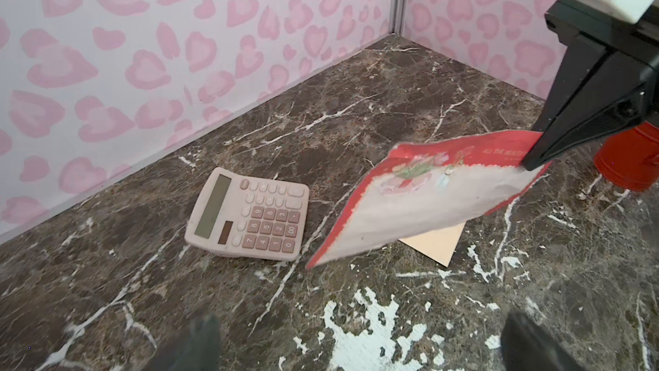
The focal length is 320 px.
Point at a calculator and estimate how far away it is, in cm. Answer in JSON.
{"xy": [246, 219], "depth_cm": 44.2}
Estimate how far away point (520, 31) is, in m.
0.742
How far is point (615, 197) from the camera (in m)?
0.523
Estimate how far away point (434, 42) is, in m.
0.904
